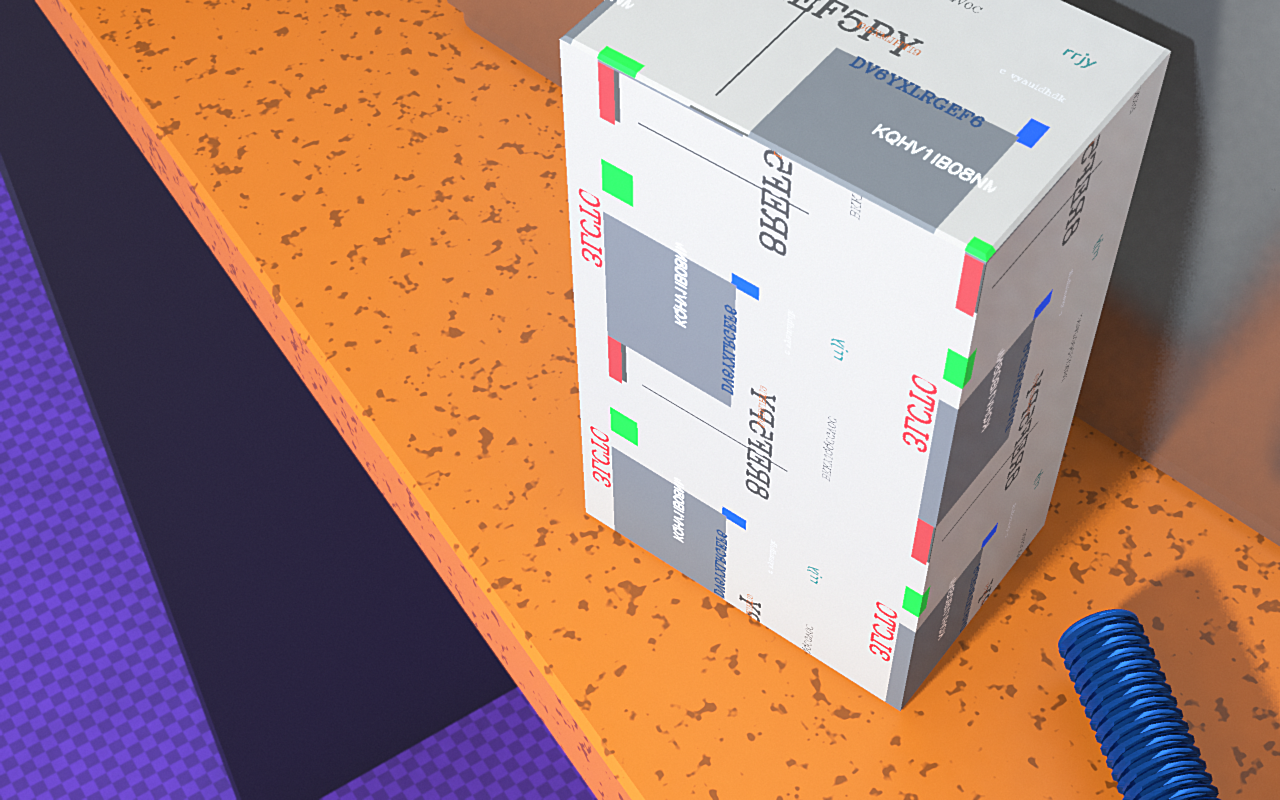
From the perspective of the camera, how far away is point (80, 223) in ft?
2.951

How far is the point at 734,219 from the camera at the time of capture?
1.226ft

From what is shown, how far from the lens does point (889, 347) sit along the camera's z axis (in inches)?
14.54

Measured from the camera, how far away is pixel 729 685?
0.465m

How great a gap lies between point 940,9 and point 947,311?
0.204 feet

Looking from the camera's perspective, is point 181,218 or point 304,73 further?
point 181,218

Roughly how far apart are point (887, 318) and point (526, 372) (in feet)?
0.577

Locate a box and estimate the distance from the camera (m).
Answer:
(843, 294), 0.368 m

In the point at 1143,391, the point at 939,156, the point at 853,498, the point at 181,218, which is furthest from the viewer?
the point at 181,218

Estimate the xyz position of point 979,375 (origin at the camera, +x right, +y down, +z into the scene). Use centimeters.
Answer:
(6.3, -0.5, 36.9)

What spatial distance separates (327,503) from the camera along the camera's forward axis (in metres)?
1.154

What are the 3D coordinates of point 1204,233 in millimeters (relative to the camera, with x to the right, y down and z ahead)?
(118, -35, 415)

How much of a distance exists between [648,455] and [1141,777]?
0.129 metres

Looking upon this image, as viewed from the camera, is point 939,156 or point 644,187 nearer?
point 939,156

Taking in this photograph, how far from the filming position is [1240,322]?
1.408 ft

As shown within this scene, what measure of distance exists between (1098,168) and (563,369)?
192 millimetres

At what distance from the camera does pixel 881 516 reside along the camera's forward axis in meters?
0.409

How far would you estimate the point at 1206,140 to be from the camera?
39.3 cm
